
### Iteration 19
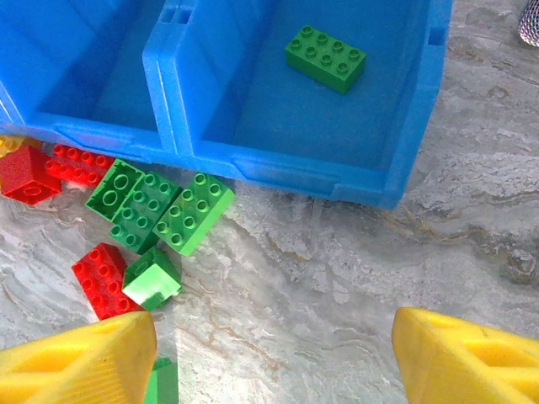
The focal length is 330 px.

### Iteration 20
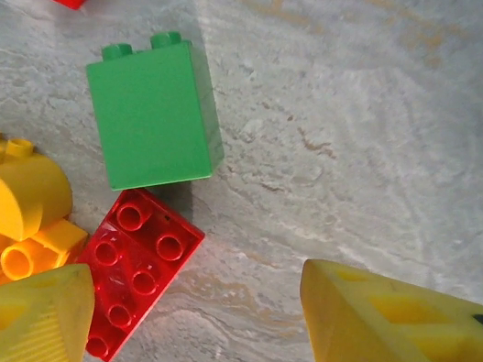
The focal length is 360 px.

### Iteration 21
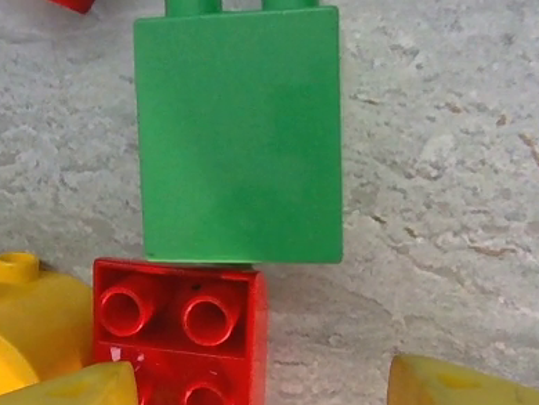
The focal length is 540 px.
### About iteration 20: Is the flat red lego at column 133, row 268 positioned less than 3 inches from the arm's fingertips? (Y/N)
Y

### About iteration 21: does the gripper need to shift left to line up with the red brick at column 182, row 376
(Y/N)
Y

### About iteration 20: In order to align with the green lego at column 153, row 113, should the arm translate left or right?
From what I can see, left.

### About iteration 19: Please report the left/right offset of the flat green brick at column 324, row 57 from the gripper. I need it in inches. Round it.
Roughly 2 inches to the right.

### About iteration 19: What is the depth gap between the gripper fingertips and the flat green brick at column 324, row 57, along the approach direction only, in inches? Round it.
About 9 inches along the axis.

